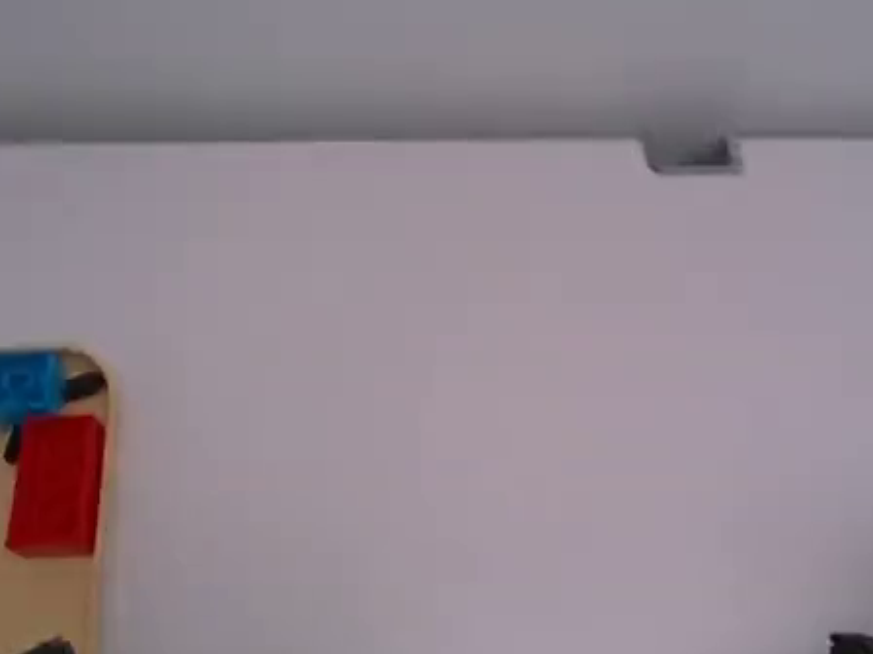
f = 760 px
<question>how long is the thing, the red brick at (57, 487)</question>
<answer>roughly 67 mm</answer>
<question>Quick one: depth of the blue brick at (22, 382)?</question>
<answer>roughly 370 mm</answer>
